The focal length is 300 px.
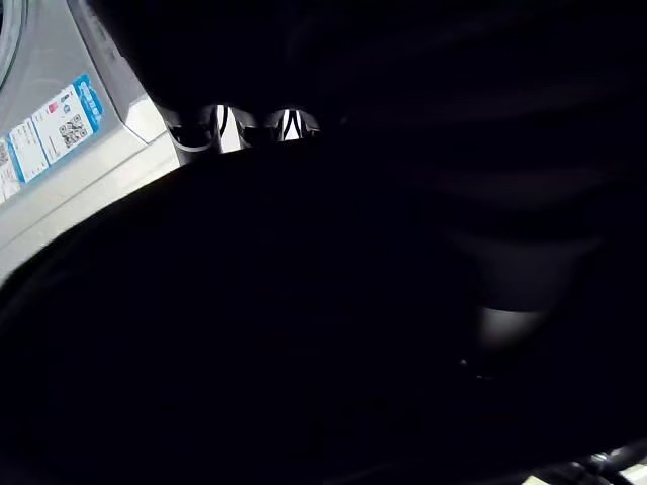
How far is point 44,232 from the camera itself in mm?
289

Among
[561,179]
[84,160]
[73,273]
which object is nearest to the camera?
[561,179]

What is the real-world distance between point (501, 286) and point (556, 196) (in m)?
0.023

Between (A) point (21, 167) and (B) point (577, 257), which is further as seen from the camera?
(A) point (21, 167)

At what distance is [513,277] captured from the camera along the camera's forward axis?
0.236 ft

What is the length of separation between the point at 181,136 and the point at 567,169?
0.112 meters

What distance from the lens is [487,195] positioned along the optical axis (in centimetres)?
6.8

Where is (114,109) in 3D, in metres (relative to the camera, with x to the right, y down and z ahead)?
(-0.182, -0.119, 0.255)

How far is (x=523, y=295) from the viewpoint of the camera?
0.074 meters

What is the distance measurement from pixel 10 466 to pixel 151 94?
0.310 feet

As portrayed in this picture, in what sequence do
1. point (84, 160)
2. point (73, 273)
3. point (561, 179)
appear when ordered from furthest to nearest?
point (84, 160) > point (73, 273) > point (561, 179)

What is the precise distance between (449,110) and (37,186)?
13.50 inches

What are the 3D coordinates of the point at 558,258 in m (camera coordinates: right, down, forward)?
(0.049, 0.001, 0.066)

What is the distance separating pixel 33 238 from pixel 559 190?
15.79 inches

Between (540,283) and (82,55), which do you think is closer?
(540,283)

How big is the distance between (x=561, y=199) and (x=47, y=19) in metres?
0.461

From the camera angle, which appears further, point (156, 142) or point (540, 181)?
point (156, 142)

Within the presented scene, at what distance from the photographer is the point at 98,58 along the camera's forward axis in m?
0.268

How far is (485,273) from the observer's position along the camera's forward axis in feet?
0.246

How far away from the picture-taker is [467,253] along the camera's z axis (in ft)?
0.243

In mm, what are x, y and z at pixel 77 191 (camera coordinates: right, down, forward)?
(-227, -54, 272)

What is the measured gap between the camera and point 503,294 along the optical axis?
7.6 cm

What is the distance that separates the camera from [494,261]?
0.072 meters
